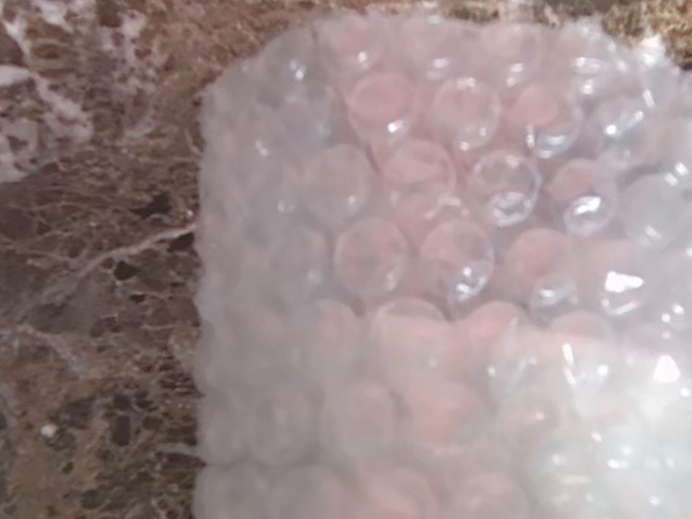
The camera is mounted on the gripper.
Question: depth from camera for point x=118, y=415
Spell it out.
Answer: fifteen centimetres

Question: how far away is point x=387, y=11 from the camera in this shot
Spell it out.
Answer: seventeen centimetres

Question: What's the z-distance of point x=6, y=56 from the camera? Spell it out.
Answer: sixteen centimetres

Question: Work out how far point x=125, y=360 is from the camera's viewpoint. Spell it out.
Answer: fifteen centimetres

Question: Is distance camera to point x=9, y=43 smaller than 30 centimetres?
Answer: yes

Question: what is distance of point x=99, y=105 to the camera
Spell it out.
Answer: sixteen centimetres

